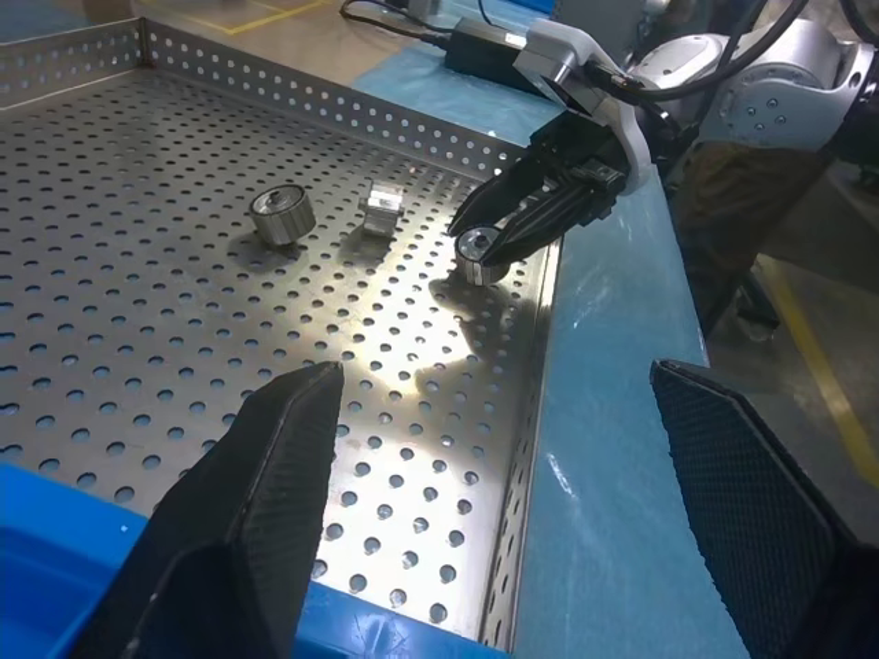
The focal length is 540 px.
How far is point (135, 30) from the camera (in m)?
0.446
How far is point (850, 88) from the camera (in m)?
0.279
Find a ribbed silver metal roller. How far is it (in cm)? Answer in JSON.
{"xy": [282, 213], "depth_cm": 29.8}
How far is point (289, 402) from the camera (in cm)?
8.0
